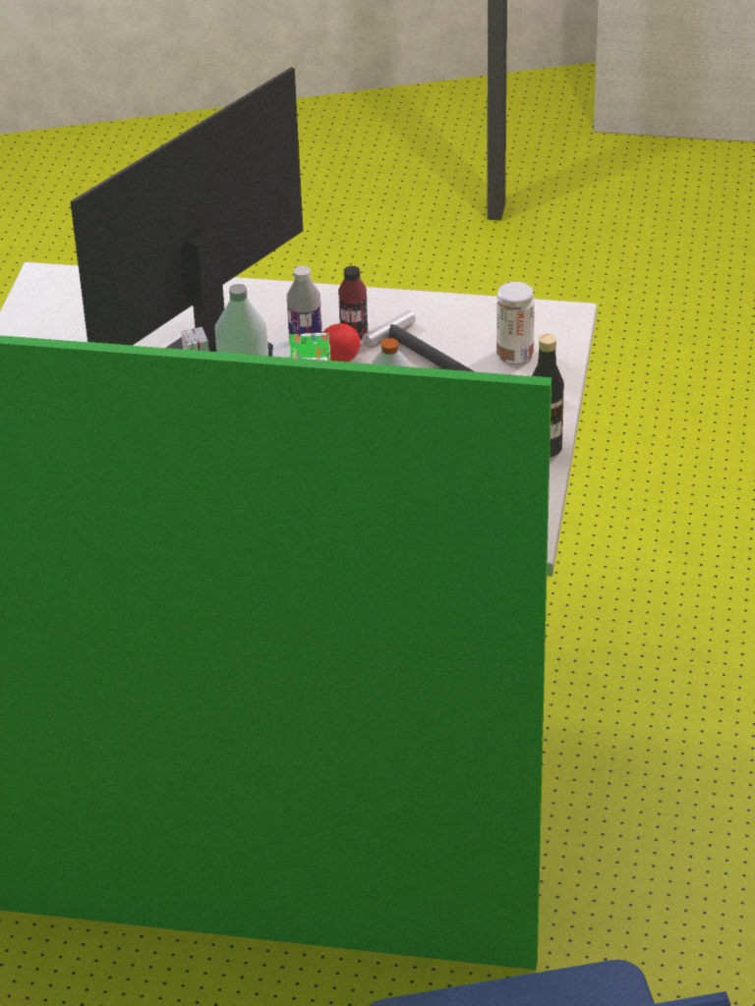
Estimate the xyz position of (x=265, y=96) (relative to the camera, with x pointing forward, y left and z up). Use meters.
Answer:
(4.301, 0.196, 0.713)

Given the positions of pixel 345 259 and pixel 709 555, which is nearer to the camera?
pixel 709 555

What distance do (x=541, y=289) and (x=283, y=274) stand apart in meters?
0.636

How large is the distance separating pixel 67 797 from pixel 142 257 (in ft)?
3.083

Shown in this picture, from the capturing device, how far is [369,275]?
237.41 inches

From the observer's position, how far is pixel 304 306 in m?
4.404

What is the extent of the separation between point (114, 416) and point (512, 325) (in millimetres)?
972

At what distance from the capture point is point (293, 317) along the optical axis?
14.529 ft

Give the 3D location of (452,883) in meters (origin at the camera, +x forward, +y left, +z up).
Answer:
(4.217, -0.129, -0.655)

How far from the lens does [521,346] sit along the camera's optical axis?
4.421 metres

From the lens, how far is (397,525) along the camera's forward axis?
146.68 inches

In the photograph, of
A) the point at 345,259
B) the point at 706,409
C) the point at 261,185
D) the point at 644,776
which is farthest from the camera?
the point at 345,259

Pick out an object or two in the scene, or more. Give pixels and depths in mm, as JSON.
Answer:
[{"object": "hammer", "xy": [411, 341], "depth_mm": 4476}]

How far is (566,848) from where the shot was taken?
4.546 meters

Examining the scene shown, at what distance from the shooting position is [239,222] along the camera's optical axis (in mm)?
4384

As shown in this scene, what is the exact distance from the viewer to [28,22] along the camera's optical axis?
21.042ft

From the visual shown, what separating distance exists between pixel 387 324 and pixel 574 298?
1.500 metres

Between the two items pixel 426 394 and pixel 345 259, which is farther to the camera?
pixel 345 259
